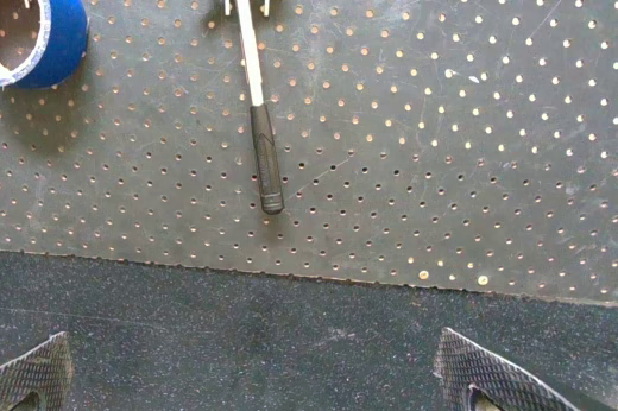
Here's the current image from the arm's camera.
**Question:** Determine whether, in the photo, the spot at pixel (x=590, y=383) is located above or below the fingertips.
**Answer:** Below

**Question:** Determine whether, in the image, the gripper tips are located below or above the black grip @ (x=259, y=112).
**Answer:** Below

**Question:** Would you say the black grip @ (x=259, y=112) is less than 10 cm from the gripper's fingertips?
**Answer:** No

